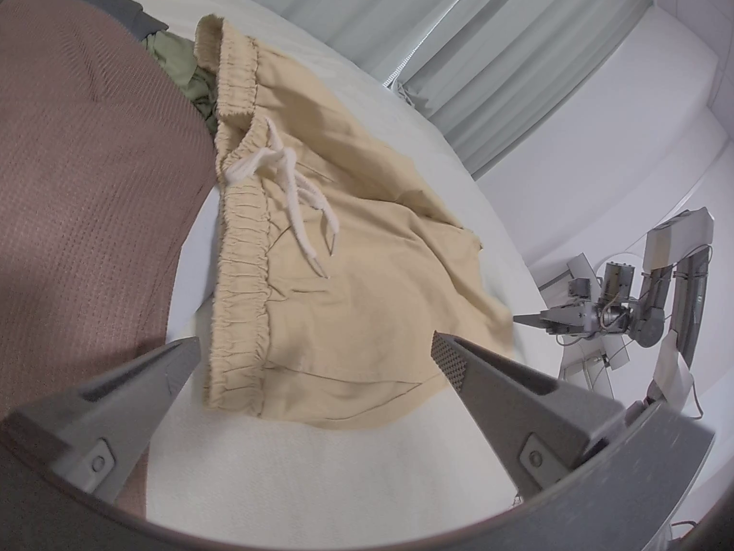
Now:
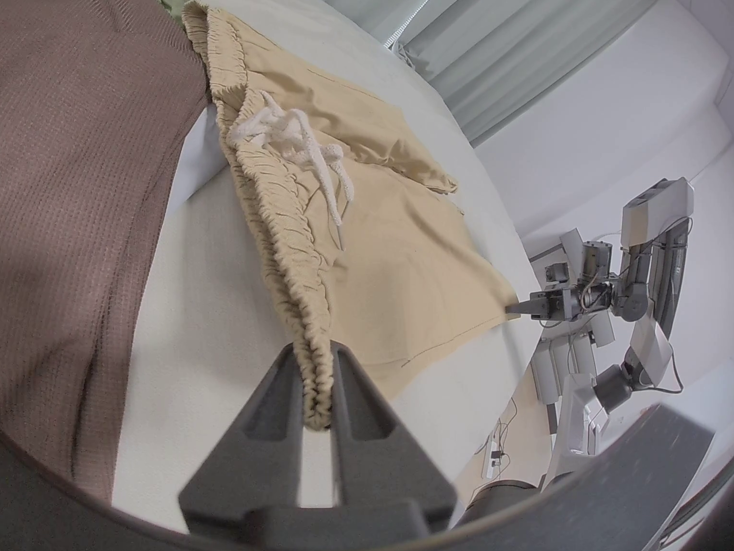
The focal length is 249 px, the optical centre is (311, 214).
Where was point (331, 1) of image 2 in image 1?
[330, 43]
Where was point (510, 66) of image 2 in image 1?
[507, 97]
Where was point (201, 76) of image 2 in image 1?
[201, 156]
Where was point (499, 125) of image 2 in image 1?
[499, 156]
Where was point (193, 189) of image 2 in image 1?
[196, 302]
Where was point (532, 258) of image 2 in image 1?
[541, 287]
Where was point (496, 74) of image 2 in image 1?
[494, 106]
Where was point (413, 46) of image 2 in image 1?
[412, 84]
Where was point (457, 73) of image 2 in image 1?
[456, 108]
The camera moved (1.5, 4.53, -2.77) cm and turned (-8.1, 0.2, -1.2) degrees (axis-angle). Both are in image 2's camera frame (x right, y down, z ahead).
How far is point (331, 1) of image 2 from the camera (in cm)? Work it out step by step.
Match in image 1: (330, 43)
Lens distortion: too large to triangulate
Depth by eye ≈ 94.8 cm
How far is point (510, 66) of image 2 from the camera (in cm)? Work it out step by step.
Match in image 1: (507, 97)
Lens distortion: too large to triangulate
Depth by eye ≈ 125.0 cm
